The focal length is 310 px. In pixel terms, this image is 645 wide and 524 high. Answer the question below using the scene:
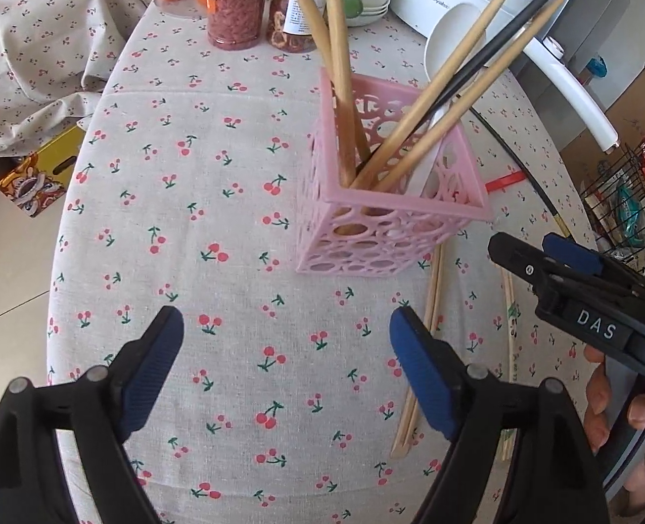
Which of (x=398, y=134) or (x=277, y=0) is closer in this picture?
(x=398, y=134)

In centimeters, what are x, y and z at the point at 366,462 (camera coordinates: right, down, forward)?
(3.2, 12.9, 16.3)

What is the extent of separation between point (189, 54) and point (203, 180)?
0.157m

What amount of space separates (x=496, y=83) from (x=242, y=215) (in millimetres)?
429

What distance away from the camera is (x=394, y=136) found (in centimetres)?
13.7

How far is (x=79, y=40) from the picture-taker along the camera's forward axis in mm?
245

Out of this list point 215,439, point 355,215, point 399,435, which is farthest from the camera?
point 399,435

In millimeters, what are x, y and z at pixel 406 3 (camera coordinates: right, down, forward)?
(131, -344, 292)

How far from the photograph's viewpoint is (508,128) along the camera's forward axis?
313mm

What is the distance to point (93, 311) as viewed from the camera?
0.150 m

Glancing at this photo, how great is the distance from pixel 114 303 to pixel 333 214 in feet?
0.476

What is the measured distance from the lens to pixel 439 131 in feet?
0.434

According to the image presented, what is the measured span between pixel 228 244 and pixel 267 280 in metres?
0.034

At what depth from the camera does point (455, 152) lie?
0.438 ft

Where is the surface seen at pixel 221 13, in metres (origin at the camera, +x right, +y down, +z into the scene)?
(-0.086, -0.225, 0.196)

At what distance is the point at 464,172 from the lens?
12.8cm

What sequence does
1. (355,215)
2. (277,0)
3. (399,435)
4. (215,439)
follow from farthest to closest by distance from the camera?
(277,0) → (399,435) → (215,439) → (355,215)

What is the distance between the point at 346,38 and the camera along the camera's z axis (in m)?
0.099

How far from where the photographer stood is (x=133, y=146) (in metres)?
0.186

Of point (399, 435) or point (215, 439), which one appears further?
point (399, 435)

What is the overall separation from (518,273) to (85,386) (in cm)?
19.6

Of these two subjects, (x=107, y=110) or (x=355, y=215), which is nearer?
(x=355, y=215)

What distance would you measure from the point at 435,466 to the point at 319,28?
0.265 m
